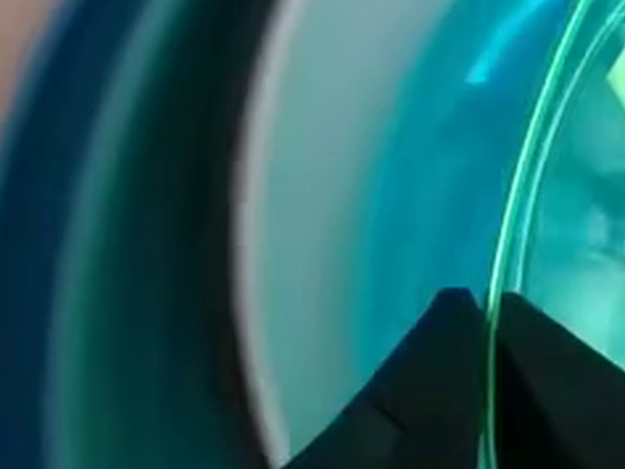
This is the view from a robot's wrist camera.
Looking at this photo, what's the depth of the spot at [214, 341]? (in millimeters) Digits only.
128
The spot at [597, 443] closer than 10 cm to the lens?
Yes.
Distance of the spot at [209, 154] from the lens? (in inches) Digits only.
4.9
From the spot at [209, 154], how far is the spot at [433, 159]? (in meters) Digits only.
0.036
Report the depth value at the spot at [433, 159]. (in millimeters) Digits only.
136
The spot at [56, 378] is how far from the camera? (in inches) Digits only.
4.7
